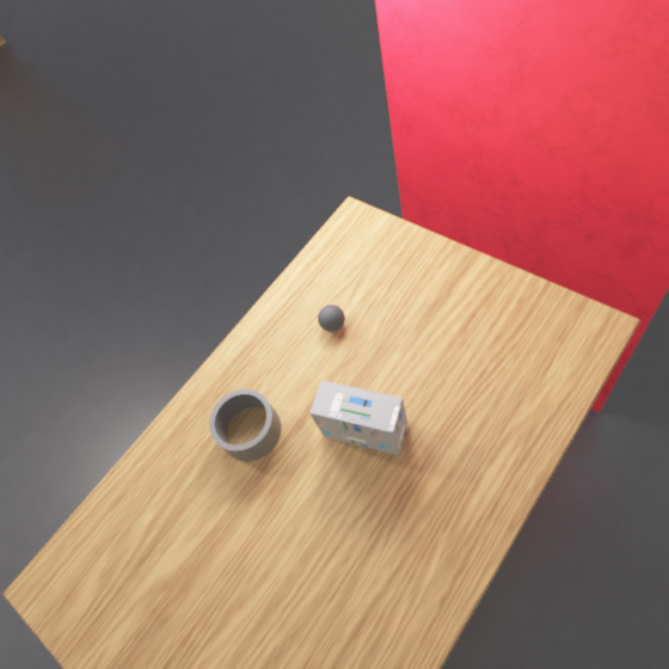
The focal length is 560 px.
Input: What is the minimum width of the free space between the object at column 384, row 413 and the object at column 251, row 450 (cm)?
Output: 6.4cm.
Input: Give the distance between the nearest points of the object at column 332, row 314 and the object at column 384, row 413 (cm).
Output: 11.7cm.
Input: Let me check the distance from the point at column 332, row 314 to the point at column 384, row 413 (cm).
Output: 20.7cm.
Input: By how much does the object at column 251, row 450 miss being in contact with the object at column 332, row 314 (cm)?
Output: 14.1cm.
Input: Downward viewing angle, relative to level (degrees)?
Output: 58°.
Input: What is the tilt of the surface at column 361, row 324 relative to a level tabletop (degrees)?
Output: 0°.
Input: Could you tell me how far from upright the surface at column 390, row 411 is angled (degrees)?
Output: 90°.
